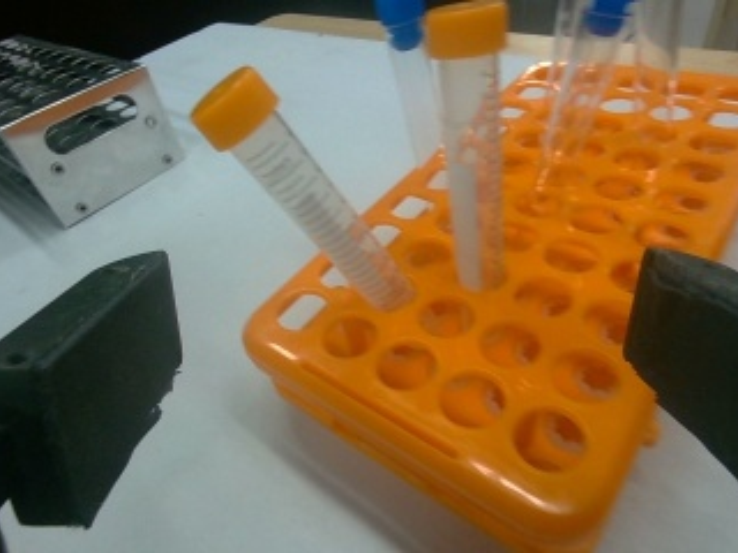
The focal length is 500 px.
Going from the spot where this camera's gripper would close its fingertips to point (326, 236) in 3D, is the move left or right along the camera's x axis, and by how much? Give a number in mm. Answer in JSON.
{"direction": "left", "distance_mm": 21}

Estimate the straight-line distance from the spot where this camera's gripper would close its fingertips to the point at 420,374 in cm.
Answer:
4.8

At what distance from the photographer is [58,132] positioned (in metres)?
0.325

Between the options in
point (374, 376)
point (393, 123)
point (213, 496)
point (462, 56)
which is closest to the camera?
point (462, 56)

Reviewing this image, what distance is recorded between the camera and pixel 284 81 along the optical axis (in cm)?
46.9

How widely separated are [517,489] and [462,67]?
107 millimetres

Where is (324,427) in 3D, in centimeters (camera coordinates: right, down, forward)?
(-1.8, 5.9, 19.6)

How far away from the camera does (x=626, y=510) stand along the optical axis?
16.3cm

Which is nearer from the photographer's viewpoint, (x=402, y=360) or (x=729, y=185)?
(x=402, y=360)

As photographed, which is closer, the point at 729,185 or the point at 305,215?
the point at 305,215

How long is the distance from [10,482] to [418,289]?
130 mm

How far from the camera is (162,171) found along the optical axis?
37.5 cm

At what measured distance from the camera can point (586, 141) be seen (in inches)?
8.78

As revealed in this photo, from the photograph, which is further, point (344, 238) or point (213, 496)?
point (213, 496)

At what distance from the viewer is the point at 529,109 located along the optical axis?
0.254 meters

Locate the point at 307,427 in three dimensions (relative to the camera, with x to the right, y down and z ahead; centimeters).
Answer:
(-2.4, 6.0, 19.8)

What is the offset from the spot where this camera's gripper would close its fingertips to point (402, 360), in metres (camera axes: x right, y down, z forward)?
(0.002, 0.020, 0.044)

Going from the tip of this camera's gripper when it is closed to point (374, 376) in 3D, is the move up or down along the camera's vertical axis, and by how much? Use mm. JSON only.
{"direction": "down", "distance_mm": 24}

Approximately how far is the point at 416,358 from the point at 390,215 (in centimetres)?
7.3

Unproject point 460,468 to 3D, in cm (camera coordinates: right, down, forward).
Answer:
(2.3, 4.9, 12.8)

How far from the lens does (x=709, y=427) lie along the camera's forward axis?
0.250ft

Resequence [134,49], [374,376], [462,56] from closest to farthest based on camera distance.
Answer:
[462,56]
[374,376]
[134,49]

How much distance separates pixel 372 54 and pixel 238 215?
25.6 centimetres

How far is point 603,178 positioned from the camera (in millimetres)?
203

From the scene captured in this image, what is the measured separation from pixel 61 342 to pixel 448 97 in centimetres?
11.3

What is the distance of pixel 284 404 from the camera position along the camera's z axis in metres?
0.207

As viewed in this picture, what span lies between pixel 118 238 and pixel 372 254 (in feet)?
0.761
